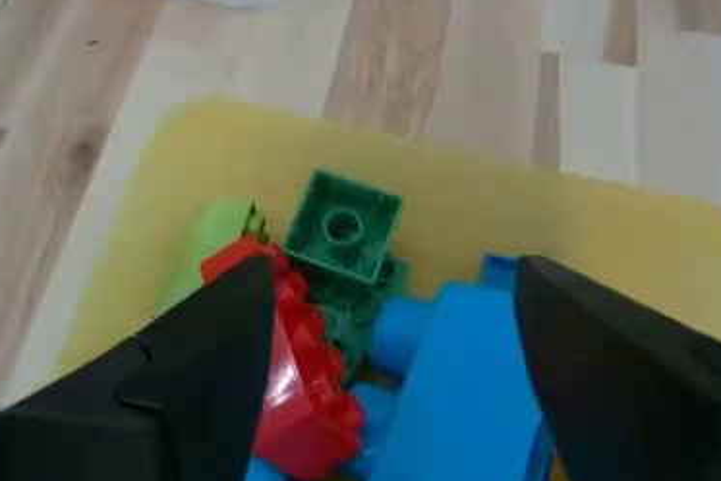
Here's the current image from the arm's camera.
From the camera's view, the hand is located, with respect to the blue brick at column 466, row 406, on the left.
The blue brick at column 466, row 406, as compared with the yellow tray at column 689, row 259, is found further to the left in the image.
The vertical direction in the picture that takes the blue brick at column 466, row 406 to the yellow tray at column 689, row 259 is up.
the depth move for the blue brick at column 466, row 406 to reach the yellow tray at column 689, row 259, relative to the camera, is farther
